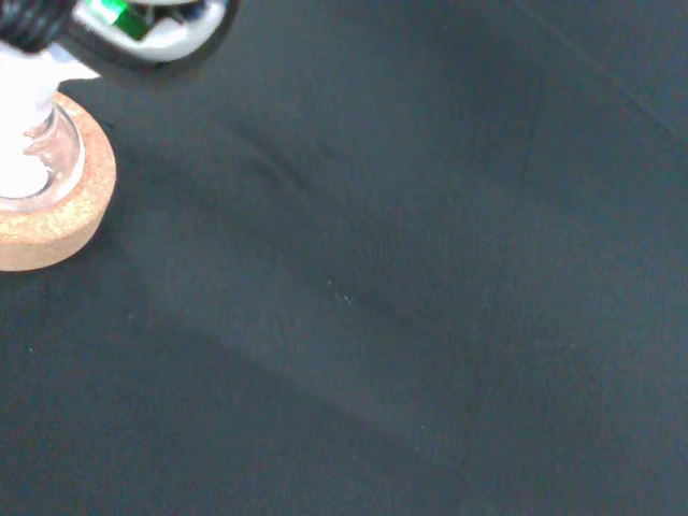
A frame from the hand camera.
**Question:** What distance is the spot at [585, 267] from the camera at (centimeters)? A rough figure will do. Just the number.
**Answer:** 48

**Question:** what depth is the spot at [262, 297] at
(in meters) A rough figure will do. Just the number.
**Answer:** 0.34

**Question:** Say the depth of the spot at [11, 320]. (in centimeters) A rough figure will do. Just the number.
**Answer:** 28

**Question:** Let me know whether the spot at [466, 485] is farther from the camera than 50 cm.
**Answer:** no

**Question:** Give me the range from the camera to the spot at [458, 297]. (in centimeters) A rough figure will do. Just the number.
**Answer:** 41

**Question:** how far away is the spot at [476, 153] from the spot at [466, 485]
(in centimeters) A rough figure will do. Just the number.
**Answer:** 23

